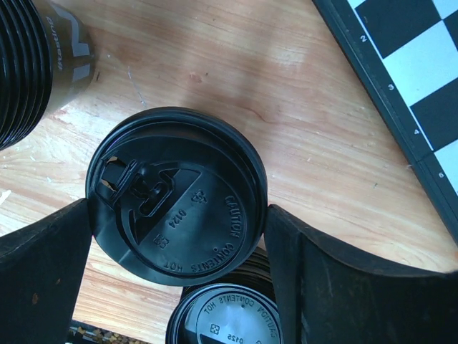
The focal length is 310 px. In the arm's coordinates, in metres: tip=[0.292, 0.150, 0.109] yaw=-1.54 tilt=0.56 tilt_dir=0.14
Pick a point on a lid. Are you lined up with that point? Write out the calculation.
Lid: pixel (177, 180)
Going straight down, the gripper lands at: (177, 207)
Gap right in the picture ≈ 0.002 m
Gap up in the picture ≈ 0.018 m
Picture right, in the arm's axes = (cos(yaw), sin(yaw)) = (cos(-1.54), sin(-1.54)) = (0.031, -1.000)
Picture up, in the arm's axes = (-sin(yaw), cos(yaw)) = (1.000, 0.031)
Move = gap right · picture right + gap up · picture up = 0.002 · (0.031, -1.000) + 0.018 · (1.000, 0.031) = (0.018, -0.001) m
Target = tip + move = (0.292, 0.150) + (0.018, -0.001) = (0.310, 0.149) m
Length of the move = √(0.018² + (-0.001)²) = 0.018 m
Lined up (within 0.02 m)? 0.018 < 0.02, so yes
